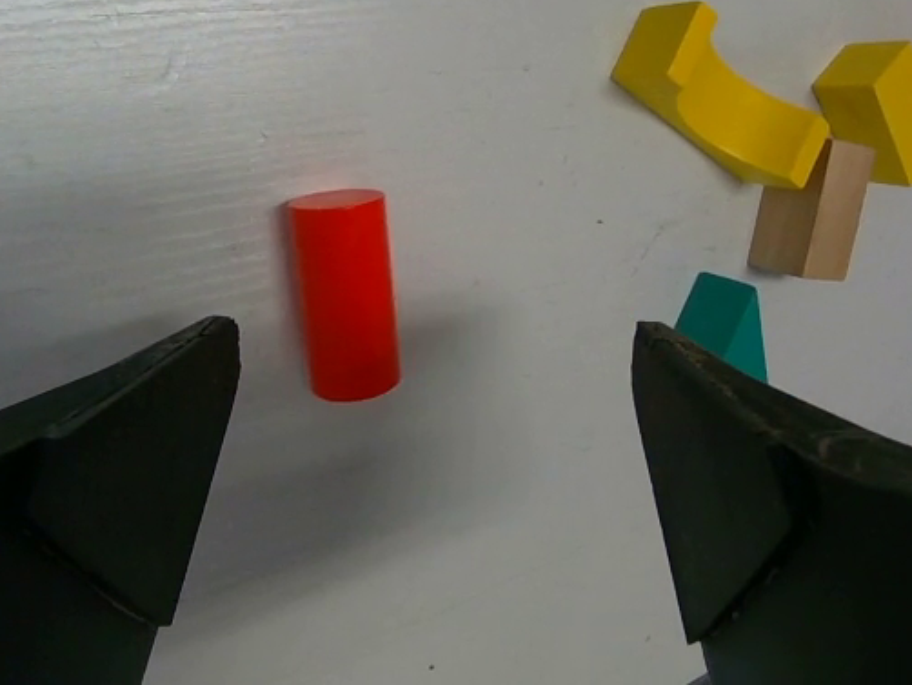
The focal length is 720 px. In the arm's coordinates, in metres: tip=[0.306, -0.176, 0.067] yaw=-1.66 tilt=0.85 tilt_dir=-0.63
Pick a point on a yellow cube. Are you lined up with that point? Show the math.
Yellow cube: at (872, 93)
Spot straight below the gripper: (369, 302)
Gap right in the image ≈ 0.188 m
Gap up in the image ≈ 0.054 m
Image right, in the arm's axes = (cos(yaw), sin(yaw)) = (cos(-1.66), sin(-1.66)) = (-0.089, -0.996)
Image up, in the arm's axes = (-sin(yaw), cos(yaw)) = (0.996, -0.089)
Move = gap right × image right + gap up × image up = 0.188 × (-0.089, -0.996) + 0.054 × (0.996, -0.089) = (0.037, -0.192) m
New position = tip + move = (0.306, -0.176) + (0.037, -0.192) = (0.343, -0.368) m
Length of the move = √(0.037² + (-0.192)²) = 0.196 m
Lined up (within 0.02 m)? 0.196 ≥ 0.02, so no
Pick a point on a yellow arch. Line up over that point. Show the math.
Yellow arch: at (763, 138)
Spot straight below the gripper: (369, 302)
Gap right in the image ≈ 0.142 m
Gap up in the image ≈ 0.039 m
Image right, in the arm's axes = (cos(yaw), sin(yaw)) = (cos(-1.66), sin(-1.66)) = (-0.089, -0.996)
Image up, in the arm's axes = (-sin(yaw), cos(yaw)) = (0.996, -0.089)
Move = gap right × image right + gap up × image up = 0.142 × (-0.089, -0.996) + 0.039 × (0.996, -0.089) = (0.026, -0.145) m
New position = tip + move = (0.306, -0.176) + (0.026, -0.145) = (0.332, -0.321) m
Length of the move = √(0.026² + (-0.145)²) = 0.147 m
Already lined up (within 0.02 m)? 0.147 ≥ 0.02, so no
